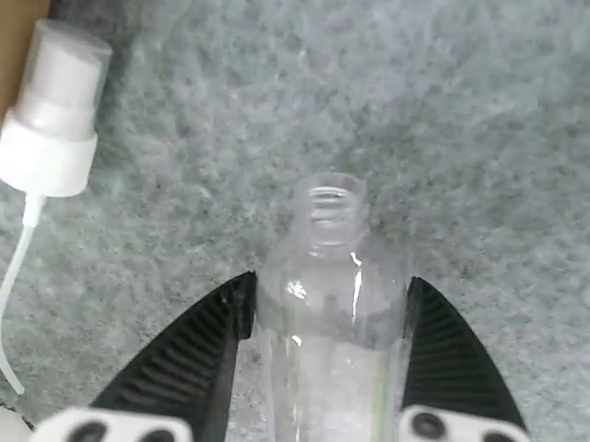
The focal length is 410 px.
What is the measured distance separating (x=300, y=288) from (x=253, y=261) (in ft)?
0.073

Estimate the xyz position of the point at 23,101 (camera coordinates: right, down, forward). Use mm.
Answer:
(-71, -30, 105)

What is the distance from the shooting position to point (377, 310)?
4.94 inches

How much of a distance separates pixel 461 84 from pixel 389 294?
0.201ft

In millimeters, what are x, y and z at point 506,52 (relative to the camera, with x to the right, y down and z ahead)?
(50, -42, 102)

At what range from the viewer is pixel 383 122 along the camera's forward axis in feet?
0.373

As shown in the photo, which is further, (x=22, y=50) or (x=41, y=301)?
(x=41, y=301)

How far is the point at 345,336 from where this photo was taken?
0.129 metres

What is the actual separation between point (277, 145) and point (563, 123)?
76mm

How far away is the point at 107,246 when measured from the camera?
145mm

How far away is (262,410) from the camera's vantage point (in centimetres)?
17.8

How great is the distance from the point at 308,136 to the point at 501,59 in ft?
0.171

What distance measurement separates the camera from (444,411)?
0.261ft

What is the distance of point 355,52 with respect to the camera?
0.349ft

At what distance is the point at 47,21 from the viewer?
10.3 centimetres

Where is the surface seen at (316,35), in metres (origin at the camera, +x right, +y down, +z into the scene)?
(0.003, -0.047, 0.106)

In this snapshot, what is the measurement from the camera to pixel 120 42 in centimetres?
11.2

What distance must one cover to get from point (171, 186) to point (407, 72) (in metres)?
0.077

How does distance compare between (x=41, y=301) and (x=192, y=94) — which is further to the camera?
(x=41, y=301)

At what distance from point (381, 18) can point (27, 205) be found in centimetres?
11.3

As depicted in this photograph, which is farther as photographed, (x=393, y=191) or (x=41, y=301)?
(x=41, y=301)
